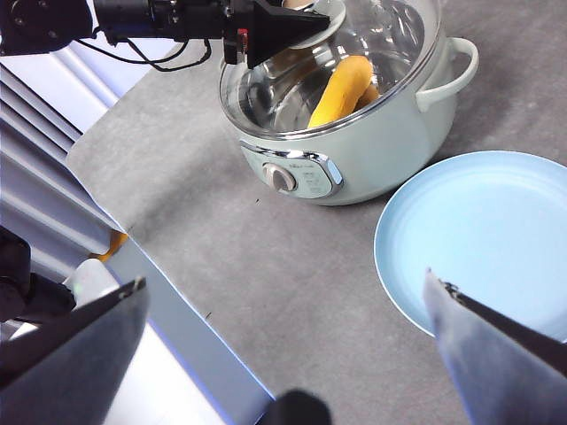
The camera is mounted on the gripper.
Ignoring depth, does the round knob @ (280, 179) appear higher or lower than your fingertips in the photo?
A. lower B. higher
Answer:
B
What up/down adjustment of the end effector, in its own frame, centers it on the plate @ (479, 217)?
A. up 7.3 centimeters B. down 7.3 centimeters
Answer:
B
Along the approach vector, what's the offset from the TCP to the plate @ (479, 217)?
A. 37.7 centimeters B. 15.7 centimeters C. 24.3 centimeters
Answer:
C
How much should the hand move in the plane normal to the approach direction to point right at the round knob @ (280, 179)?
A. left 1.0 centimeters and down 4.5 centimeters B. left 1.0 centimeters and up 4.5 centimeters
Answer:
A
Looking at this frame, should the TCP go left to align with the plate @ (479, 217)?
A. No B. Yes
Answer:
A
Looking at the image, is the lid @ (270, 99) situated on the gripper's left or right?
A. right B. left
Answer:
B
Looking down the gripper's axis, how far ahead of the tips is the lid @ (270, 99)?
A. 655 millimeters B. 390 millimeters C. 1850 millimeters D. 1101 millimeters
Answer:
B
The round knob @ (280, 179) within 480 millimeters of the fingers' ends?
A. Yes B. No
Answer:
A
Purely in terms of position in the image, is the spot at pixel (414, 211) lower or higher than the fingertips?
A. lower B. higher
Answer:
B
